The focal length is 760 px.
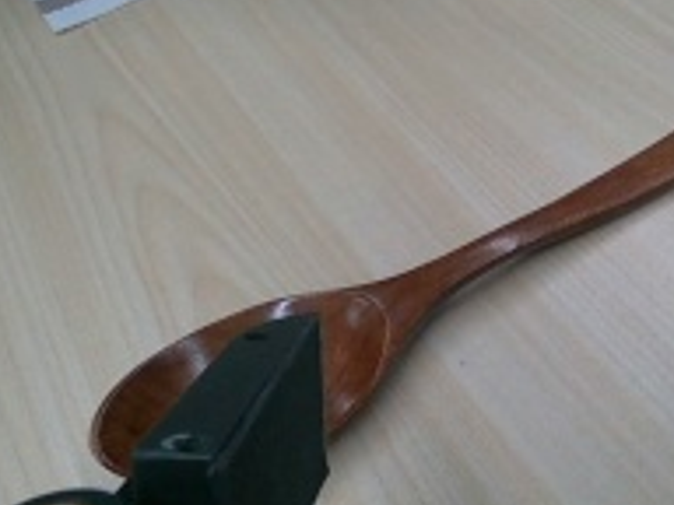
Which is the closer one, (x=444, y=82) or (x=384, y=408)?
(x=384, y=408)

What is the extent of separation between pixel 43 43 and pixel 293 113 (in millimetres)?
109

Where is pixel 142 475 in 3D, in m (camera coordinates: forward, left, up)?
(0.070, 0.017, -0.020)

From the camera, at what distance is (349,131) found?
9.08 inches

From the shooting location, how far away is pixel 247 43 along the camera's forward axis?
0.881ft

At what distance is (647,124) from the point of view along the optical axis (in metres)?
0.20

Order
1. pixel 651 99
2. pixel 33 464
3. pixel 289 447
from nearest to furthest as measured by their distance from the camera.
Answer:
pixel 289 447, pixel 33 464, pixel 651 99

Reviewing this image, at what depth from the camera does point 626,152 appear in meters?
0.20

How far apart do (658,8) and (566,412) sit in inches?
5.62

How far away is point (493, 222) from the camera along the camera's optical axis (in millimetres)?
196

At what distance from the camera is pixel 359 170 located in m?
0.22

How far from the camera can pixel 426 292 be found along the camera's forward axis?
0.572 ft

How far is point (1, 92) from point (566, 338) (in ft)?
0.69

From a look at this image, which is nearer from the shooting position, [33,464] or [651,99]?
[33,464]

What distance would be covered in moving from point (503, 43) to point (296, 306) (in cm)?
11.5

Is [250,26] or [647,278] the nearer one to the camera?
[647,278]

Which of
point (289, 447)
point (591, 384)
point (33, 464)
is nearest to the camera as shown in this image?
point (289, 447)

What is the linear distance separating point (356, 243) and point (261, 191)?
0.04 metres

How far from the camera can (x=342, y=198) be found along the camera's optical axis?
215mm

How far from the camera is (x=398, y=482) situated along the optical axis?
16.0cm

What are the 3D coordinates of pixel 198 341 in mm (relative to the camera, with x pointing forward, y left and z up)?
(181, 31, -21)

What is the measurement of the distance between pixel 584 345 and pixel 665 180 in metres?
0.05

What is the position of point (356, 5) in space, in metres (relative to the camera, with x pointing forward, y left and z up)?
(0.268, -0.008, 0.084)
